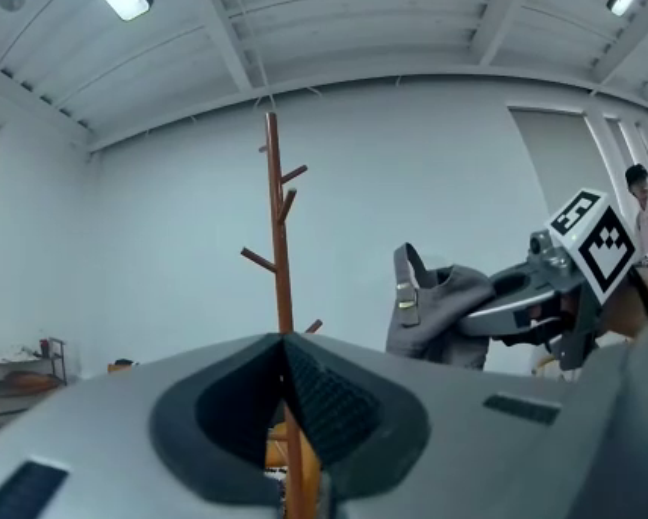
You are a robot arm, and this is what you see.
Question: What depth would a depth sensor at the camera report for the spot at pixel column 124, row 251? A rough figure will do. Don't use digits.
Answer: one hundred fifty-one centimetres

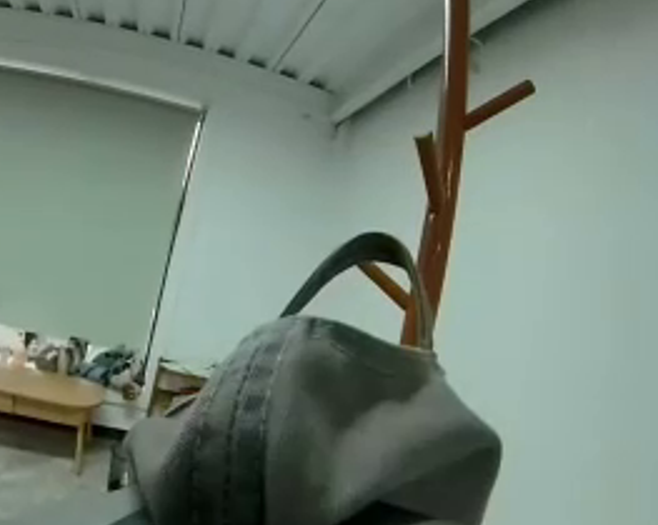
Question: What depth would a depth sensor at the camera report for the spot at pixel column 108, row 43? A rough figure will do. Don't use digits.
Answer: two hundred sixteen centimetres

